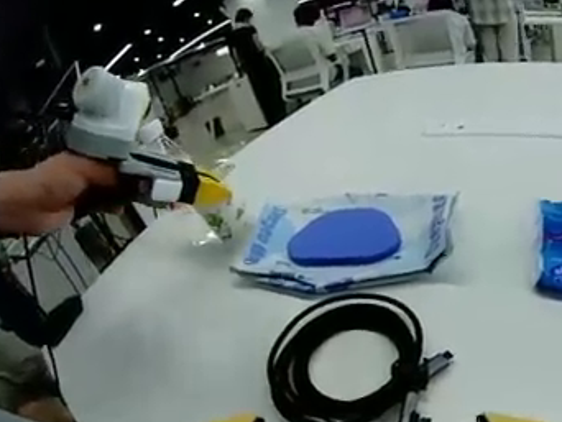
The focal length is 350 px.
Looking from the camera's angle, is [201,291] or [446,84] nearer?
[201,291]

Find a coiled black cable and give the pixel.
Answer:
[344, 363]

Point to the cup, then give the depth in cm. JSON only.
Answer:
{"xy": [222, 217], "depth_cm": 38.9}

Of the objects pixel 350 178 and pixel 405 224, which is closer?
pixel 405 224

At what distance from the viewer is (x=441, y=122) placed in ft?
1.65

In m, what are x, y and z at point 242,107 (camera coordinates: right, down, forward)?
(-0.534, -1.318, 4.318)

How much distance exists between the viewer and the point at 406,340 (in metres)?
0.19

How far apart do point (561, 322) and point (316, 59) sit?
293.6cm

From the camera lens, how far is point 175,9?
5124 mm

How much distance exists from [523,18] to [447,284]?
267.5cm

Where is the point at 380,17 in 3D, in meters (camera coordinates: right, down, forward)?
(0.873, -2.057, 3.126)

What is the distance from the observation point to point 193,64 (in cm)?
547.0

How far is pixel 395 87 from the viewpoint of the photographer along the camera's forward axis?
81.7 centimetres

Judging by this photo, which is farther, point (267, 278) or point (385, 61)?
point (385, 61)

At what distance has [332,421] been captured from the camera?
0.17 m

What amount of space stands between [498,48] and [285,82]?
5.895 ft

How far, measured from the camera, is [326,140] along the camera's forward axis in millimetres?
622

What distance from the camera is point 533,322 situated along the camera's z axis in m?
0.17

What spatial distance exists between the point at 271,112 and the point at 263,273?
11.842ft
